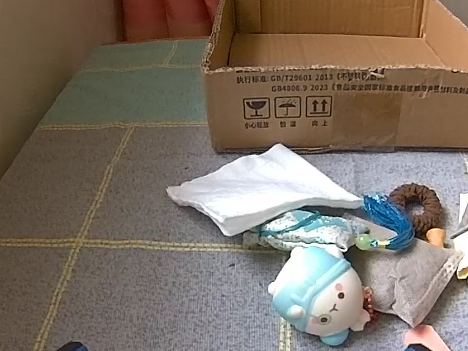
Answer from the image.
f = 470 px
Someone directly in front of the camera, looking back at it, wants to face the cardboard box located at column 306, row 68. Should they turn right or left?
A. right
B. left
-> B
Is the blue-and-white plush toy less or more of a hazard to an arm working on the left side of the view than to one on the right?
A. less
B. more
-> A
